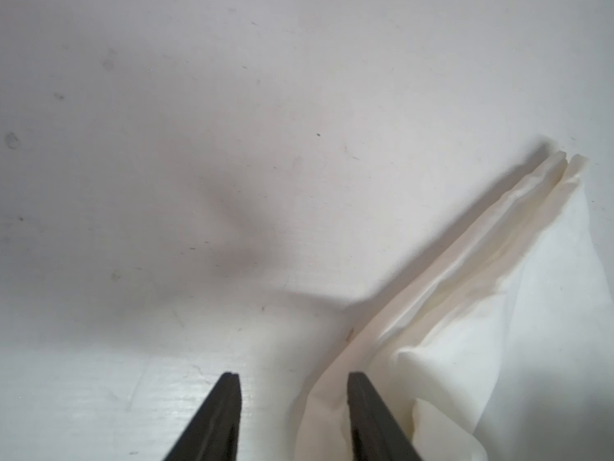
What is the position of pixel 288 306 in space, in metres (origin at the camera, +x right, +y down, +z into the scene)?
(-0.009, 0.036, 0.139)

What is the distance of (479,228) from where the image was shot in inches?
6.74

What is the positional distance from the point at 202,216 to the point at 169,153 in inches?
1.12

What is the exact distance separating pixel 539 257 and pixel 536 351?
0.187 feet

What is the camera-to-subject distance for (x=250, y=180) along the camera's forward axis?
0.130 m

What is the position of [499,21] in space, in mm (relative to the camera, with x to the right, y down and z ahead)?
(123, -125, 180)

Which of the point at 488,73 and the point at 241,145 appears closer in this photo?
the point at 241,145

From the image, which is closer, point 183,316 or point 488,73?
point 183,316

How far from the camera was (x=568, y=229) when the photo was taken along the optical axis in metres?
0.190

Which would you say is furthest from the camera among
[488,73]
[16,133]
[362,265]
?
[488,73]

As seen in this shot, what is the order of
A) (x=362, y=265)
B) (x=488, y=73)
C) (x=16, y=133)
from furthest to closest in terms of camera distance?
(x=488, y=73), (x=362, y=265), (x=16, y=133)

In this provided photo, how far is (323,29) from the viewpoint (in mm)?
139

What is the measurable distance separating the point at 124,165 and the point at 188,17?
66mm

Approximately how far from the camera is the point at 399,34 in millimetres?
154

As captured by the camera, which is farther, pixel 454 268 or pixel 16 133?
pixel 454 268

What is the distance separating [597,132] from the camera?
0.217 m

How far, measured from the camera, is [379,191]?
15.2 centimetres

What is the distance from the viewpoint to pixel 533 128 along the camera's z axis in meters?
0.192

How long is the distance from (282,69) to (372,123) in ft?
0.177

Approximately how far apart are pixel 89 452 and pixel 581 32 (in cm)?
38.0

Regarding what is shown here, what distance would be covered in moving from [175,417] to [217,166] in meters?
0.108

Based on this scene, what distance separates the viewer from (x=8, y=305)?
0.330ft

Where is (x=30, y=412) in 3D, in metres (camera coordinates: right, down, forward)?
(-0.108, 0.067, 0.104)
